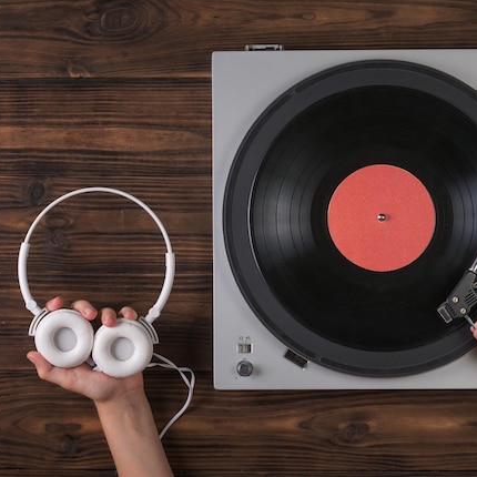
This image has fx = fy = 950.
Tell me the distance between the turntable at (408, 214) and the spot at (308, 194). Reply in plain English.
The distance of the turntable at (408, 214) from the spot at (308, 194) is about 98 millimetres.

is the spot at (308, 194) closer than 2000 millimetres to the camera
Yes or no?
yes

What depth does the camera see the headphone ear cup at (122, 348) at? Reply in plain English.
The picture puts the headphone ear cup at (122, 348) at a depth of 905 millimetres.

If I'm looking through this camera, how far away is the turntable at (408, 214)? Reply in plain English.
The turntable at (408, 214) is at a depth of 916 millimetres.

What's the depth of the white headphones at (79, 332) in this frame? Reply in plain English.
From where the picture was taken, the white headphones at (79, 332) are about 893 millimetres away.

